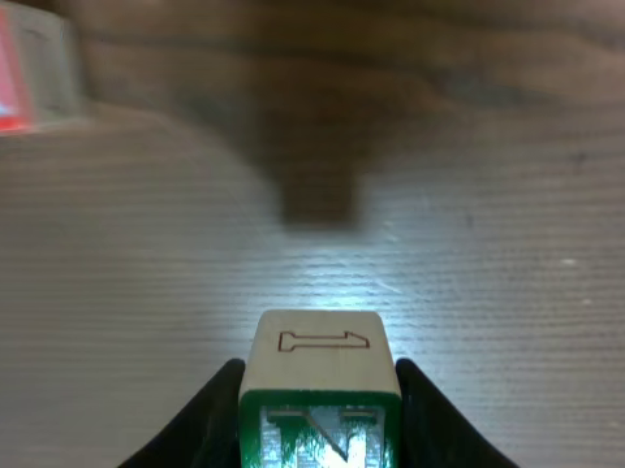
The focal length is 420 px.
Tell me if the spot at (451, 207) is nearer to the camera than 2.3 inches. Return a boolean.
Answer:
False
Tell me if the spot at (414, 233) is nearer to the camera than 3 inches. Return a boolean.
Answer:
False
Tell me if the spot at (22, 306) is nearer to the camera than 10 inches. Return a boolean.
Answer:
True
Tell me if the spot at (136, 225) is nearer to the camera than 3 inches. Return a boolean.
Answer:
False
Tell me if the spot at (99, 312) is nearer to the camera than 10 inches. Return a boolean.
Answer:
True
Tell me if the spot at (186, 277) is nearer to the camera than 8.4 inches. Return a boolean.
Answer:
True
